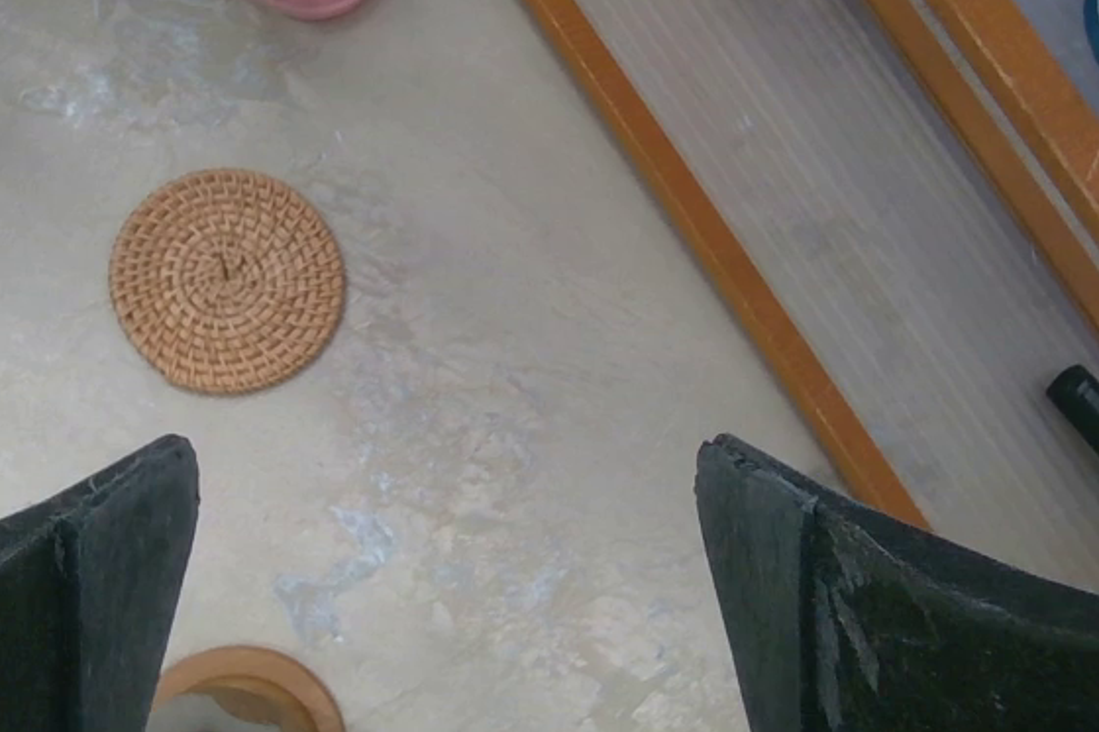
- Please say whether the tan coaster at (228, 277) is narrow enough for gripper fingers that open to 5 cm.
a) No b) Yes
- a) No
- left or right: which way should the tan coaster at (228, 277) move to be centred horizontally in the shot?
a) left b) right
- b) right
